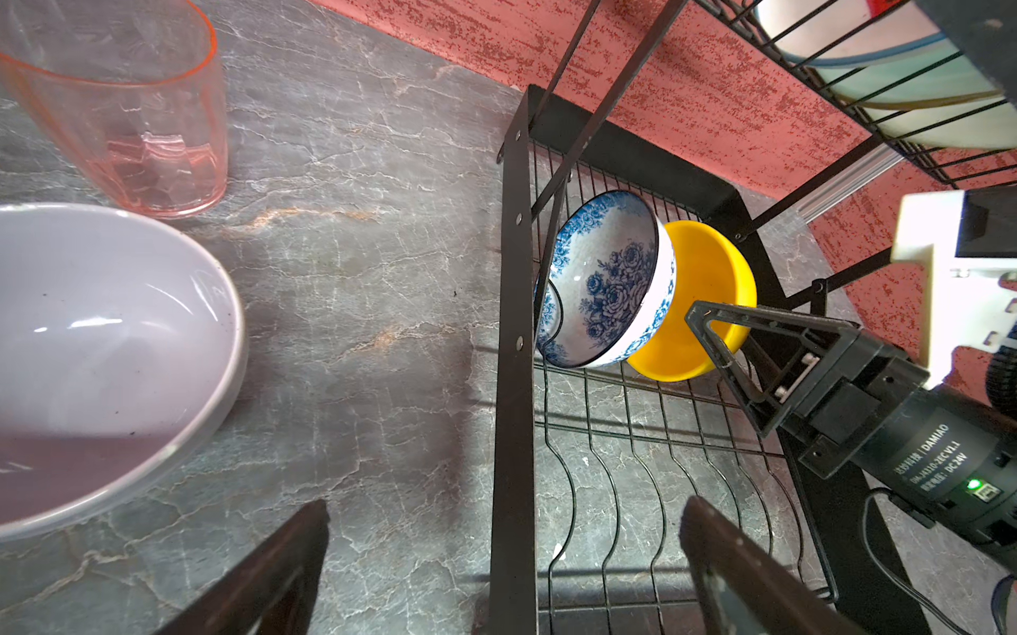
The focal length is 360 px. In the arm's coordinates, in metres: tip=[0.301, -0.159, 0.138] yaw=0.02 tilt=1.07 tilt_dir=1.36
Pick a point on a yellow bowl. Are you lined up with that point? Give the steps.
Yellow bowl: at (715, 274)
Where the gripper would land if lowered vertically: (406, 540)
Offset right in the image ≈ 0.167 m
Offset up in the image ≈ 0.144 m
Image right, in the arm's axes = (cos(yaw), sin(yaw)) = (cos(0.02), sin(0.02)) = (1.000, 0.020)
Image up, in the arm's axes = (-sin(yaw), cos(yaw)) = (-0.020, 1.000)
Move = offset right × image right + offset up × image up = 0.167 × (1.000, 0.020) + 0.144 × (-0.020, 1.000) = (0.164, 0.147) m
New position = tip + move = (0.301, -0.159) + (0.164, 0.147) = (0.465, -0.012) m
Length of the move = √(0.164² + 0.147²) = 0.220 m
Lined up (within 0.02 m)? 0.220 ≥ 0.02, so no
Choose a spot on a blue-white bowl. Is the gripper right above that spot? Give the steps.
Blue-white bowl: at (609, 296)
Where the gripper would land if lowered vertically: (406, 540)
Offset right in the image ≈ 0.127 m
Offset up in the image ≈ 0.153 m
Image right, in the arm's axes = (cos(yaw), sin(yaw)) = (cos(0.02), sin(0.02)) = (1.000, 0.020)
Image up, in the arm's axes = (-sin(yaw), cos(yaw)) = (-0.020, 1.000)
Move = offset right × image right + offset up × image up = 0.127 × (1.000, 0.020) + 0.153 × (-0.020, 1.000) = (0.124, 0.156) m
New position = tip + move = (0.301, -0.159) + (0.124, 0.156) = (0.425, -0.003) m
Length of the move = √(0.124² + 0.156²) = 0.199 m
Lined up (within 0.02 m)? 0.199 ≥ 0.02, so no
